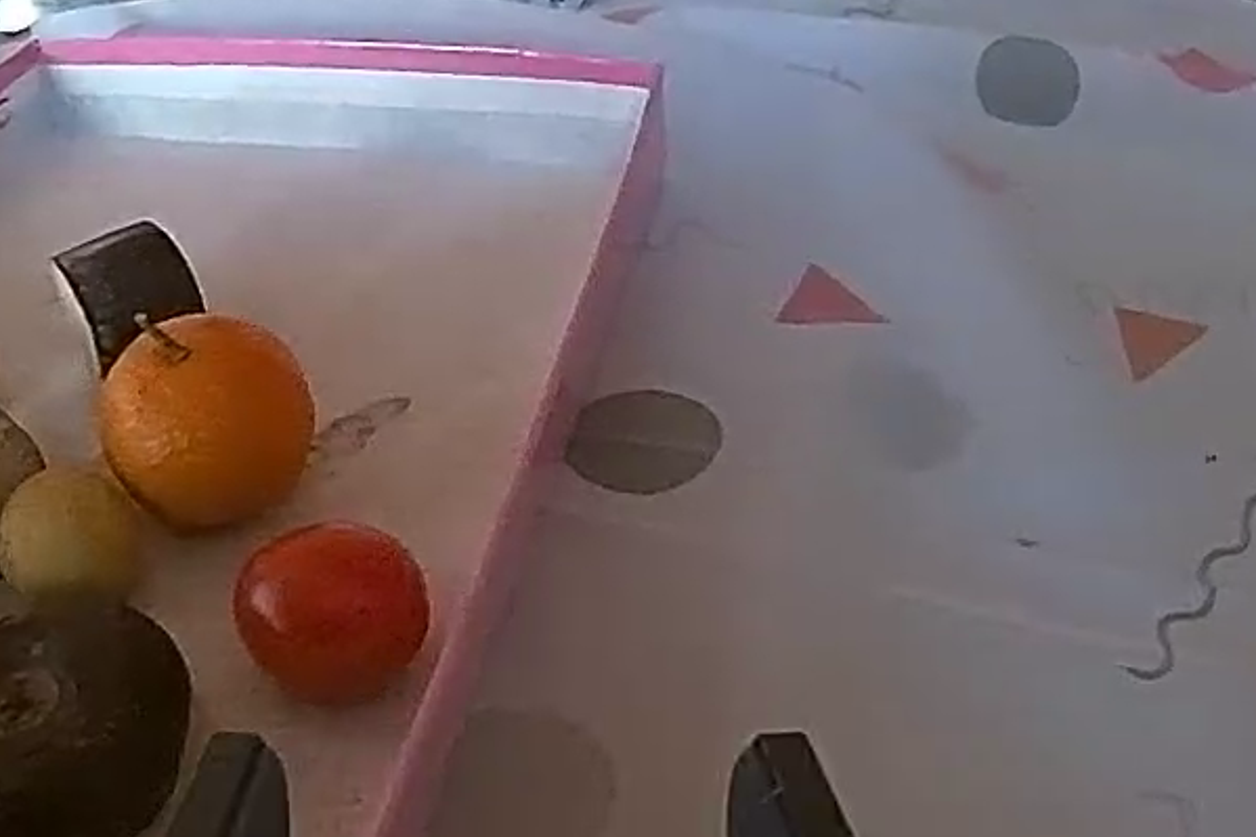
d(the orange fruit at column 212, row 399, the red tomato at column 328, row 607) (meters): 0.047
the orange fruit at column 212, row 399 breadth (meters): 0.038
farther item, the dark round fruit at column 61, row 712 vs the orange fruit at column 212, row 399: orange fruit
